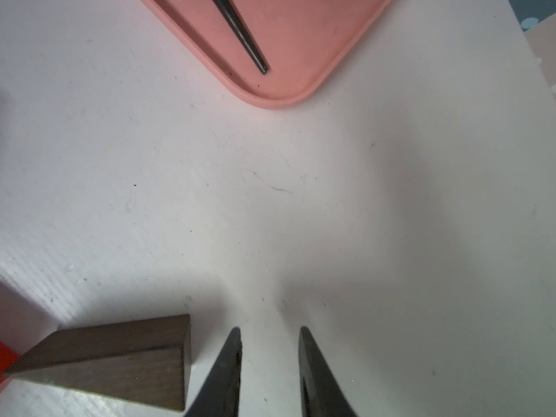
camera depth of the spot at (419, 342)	16.0 centimetres
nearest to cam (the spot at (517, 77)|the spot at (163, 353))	the spot at (163, 353)
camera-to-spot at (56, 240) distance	10.4 centimetres
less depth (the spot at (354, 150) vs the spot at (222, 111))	the spot at (222, 111)
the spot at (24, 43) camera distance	10.2 centimetres
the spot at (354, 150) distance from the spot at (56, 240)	16.4 centimetres
